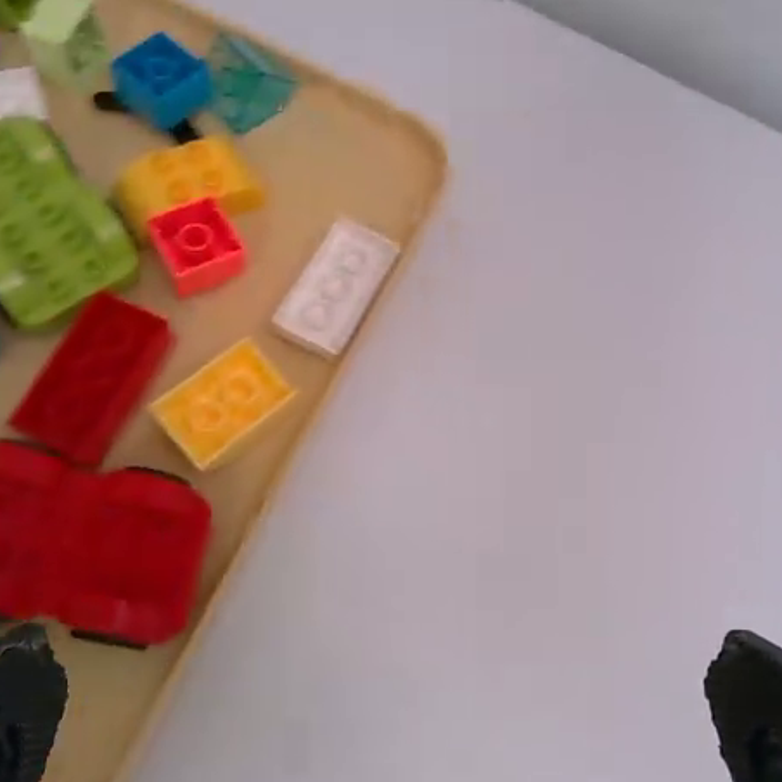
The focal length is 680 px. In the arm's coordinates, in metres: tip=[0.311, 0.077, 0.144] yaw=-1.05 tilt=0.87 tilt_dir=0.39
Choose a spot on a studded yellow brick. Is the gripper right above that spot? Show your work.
Studded yellow brick: pixel (222, 402)
Spot straight below the gripper: (310, 691)
Gap right in the image ≈ -0.038 m
Gap up in the image ≈ 0.104 m
Image right, in the arm's axes = (cos(yaw), sin(yaw)) = (cos(-1.05), sin(-1.05)) = (0.498, -0.867)
Image up, in the arm's axes = (-sin(yaw), cos(yaw)) = (0.867, 0.498)
Move = gap right × image right + gap up × image up = -0.038 × (0.498, -0.867) + 0.104 × (0.867, 0.498) = (0.071, 0.085) m
New position = tip + move = (0.311, 0.077) + (0.071, 0.085) = (0.382, 0.162) m
Distance to move = √(0.071² + 0.085²) = 0.111 m
Lined up (within 0.02 m)? 0.111 ≥ 0.02, so no
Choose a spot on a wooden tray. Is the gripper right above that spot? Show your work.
Wooden tray: pixel (416, 153)
Spot straight below the gripper: (310, 691)
Gap right in the image ≈ 0.044 m
Gap up in the image ≈ 0.256 m
Image right, in the arm's axes = (cos(yaw), sin(yaw)) = (cos(-1.05), sin(-1.05)) = (0.498, -0.867)
Image up, in the arm's axes = (-sin(yaw), cos(yaw)) = (0.867, 0.498)
Move = gap right × image right + gap up × image up = 0.044 × (0.498, -0.867) + 0.256 × (0.867, 0.498) = (0.244, 0.089) m
New position = tip + move = (0.311, 0.077) + (0.244, 0.089) = (0.555, 0.166) m
Distance to move = √(0.244² + 0.089²) = 0.260 m
Lined up (within 0.02 m)? 0.260 ≥ 0.02, so no
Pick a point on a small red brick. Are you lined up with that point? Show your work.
Small red brick: pixel (196, 246)
Spot straight below the gripper: (310, 691)
Gap right in the image ≈ -0.057 m
Gap up in the image ≈ 0.180 m
Image right, in the arm's axes = (cos(yaw), sin(yaw)) = (cos(-1.05), sin(-1.05)) = (0.498, -0.867)
Image up, in the arm's axes = (-sin(yaw), cos(yaw)) = (0.867, 0.498)
Move = gap right × image right + gap up × image up = -0.057 × (0.498, -0.867) + 0.180 × (0.867, 0.498) = (0.128, 0.139) m
New position = tip + move = (0.311, 0.077) + (0.128, 0.139) = (0.439, 0.216) m
Distance to move = √(0.128² + 0.139²) = 0.189 m
Lined up (within 0.02 m)? 0.189 ≥ 0.02, so no
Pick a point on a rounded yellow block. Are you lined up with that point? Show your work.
Rounded yellow block: pixel (189, 179)
Spot straight below the gripper: (310, 691)
Gap right in the image ≈ -0.062 m
Gap up in the image ≈ 0.210 m
Image right, in the arm's axes = (cos(yaw), sin(yaw)) = (cos(-1.05), sin(-1.05)) = (0.498, -0.867)
Image up, in the arm's axes = (-sin(yaw), cos(yaw)) = (0.867, 0.498)
Move = gap right × image right + gap up × image up = -0.062 × (0.498, -0.867) + 0.210 × (0.867, 0.498) = (0.151, 0.158) m
New position = tip + move = (0.311, 0.077) + (0.151, 0.158) = (0.462, 0.235) m
Distance to move = √(0.151² + 0.158²) = 0.219 m
Lined up (within 0.02 m)? 0.219 ≥ 0.02, so no
